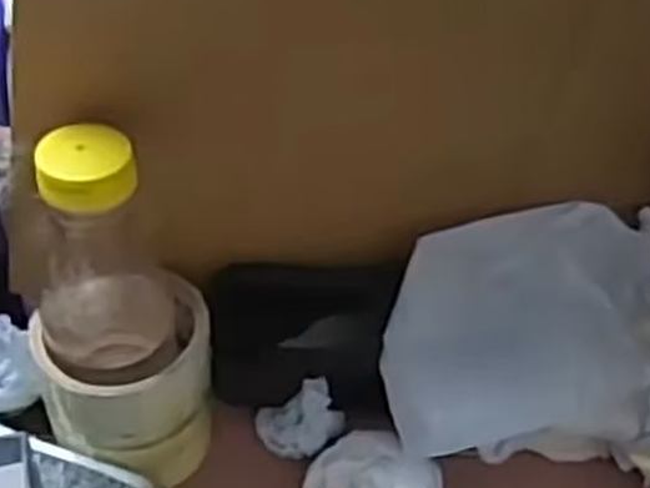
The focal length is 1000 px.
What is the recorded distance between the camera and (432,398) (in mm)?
515

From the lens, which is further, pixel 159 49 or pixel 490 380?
pixel 490 380

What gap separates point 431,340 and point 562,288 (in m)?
0.072

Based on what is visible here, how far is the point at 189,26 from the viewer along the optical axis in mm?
448

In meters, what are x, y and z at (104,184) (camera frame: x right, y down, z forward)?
(-0.092, -0.025, 0.430)

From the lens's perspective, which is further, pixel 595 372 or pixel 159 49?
pixel 595 372

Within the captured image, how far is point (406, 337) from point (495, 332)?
0.046 metres

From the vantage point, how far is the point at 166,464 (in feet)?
1.700

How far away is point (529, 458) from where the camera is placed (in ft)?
1.782

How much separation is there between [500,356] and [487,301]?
0.097 ft

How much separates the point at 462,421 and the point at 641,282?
4.87 inches

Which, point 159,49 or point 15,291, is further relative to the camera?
point 15,291

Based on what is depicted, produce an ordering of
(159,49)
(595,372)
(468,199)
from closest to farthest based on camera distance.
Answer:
(159,49), (595,372), (468,199)

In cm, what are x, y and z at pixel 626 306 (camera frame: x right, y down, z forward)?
(16.1, 3.3, 52.2)

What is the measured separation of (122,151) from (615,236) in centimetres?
25.1

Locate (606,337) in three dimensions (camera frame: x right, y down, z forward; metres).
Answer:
(0.144, 0.048, 0.501)

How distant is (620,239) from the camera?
51.5 cm

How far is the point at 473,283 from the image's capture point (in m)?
0.508

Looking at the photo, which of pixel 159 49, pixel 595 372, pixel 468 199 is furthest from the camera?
pixel 468 199

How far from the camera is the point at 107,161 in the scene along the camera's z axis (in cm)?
43.1

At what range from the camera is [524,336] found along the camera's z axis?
508 millimetres

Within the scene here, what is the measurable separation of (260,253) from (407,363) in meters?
0.103

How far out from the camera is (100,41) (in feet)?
1.437
